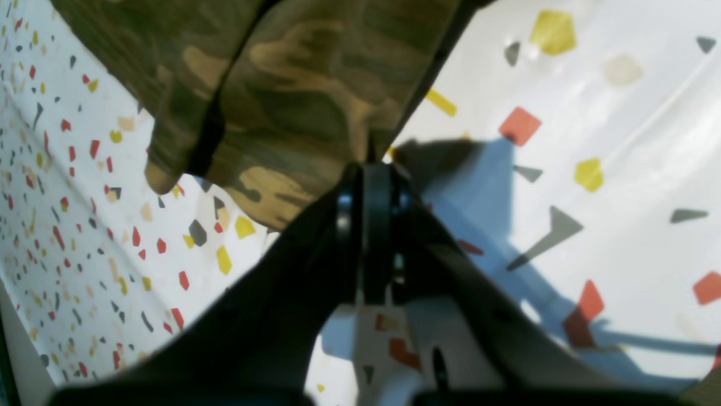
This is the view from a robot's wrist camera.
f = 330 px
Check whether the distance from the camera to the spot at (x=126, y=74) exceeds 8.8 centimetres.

yes

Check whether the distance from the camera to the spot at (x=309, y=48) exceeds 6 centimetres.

yes

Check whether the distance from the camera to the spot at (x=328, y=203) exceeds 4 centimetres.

yes

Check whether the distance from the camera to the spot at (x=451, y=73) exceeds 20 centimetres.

no

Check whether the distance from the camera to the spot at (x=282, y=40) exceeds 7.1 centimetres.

yes

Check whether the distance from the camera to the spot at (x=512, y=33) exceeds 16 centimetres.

no

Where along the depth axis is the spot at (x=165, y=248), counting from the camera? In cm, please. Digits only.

19.1

